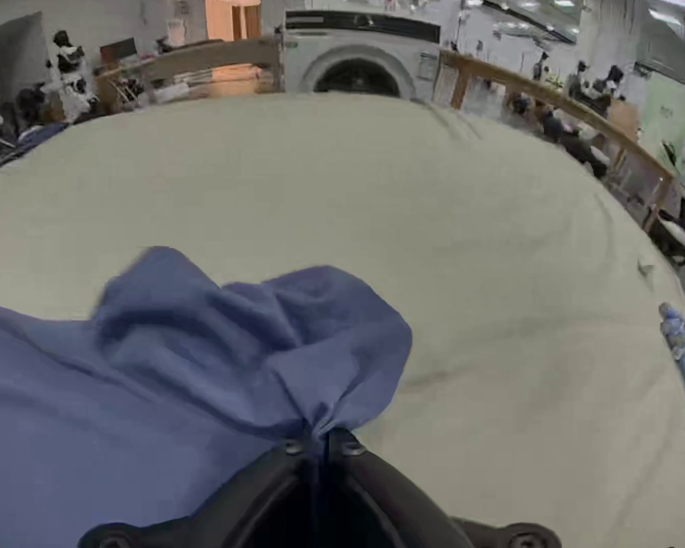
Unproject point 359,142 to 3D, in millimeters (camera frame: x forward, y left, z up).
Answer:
(376, -25, 183)

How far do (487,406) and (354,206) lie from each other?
0.19 meters

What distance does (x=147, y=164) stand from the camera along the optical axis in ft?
1.05

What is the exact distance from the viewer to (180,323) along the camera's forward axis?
0.20m

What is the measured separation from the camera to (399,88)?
100.3 cm

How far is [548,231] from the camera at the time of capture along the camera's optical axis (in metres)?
0.28

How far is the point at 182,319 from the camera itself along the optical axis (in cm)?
19.8

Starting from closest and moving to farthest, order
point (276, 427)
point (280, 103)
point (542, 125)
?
point (276, 427), point (280, 103), point (542, 125)

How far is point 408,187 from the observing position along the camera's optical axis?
0.29 m

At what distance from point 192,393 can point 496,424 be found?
19.3cm

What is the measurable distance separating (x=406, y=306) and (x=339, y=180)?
0.15 m

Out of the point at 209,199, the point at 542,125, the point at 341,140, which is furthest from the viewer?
the point at 542,125

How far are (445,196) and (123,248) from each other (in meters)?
0.31

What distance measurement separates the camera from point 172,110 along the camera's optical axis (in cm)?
56.9

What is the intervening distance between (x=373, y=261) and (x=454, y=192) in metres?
0.16

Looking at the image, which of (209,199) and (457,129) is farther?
(457,129)

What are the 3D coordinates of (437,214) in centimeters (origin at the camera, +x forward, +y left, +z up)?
(26.1, -8.9, 5.7)

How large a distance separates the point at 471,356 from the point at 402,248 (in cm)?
9.6

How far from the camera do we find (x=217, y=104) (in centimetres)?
56.4

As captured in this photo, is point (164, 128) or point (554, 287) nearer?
point (554, 287)

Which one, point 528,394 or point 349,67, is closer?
point 528,394

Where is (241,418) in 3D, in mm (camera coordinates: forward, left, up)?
(162, 65, -93)

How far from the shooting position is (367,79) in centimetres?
99.3
